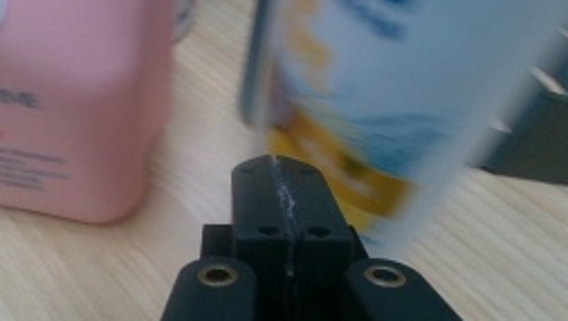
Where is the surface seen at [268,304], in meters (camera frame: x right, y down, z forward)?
(-0.003, 0.023, 0.078)

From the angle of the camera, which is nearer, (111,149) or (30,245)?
(111,149)

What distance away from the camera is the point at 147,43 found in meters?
0.123

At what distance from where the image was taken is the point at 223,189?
0.174 meters

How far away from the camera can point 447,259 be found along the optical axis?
0.173 metres

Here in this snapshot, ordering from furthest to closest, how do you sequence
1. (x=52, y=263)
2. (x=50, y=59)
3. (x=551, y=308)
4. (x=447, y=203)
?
1. (x=447, y=203)
2. (x=551, y=308)
3. (x=52, y=263)
4. (x=50, y=59)

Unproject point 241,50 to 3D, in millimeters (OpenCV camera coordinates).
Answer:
(-21, -51, 228)

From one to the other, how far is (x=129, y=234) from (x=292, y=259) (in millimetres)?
95

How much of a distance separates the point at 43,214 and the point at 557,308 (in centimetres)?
17.1

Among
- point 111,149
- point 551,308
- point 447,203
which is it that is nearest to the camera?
point 111,149

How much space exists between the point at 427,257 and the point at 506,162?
2.27 inches

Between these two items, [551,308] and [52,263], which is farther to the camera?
[551,308]

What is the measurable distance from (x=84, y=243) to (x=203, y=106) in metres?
0.076

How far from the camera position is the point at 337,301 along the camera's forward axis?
7.7cm

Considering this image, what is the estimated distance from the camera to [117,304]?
140mm

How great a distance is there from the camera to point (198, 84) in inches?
8.21

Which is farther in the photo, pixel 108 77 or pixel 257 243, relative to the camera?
pixel 108 77

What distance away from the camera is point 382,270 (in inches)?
2.93

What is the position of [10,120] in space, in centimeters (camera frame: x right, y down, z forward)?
(-6.7, -1.0, 11.2)

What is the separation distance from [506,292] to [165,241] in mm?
113

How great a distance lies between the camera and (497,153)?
0.200m

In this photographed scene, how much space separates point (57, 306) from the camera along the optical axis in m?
0.136
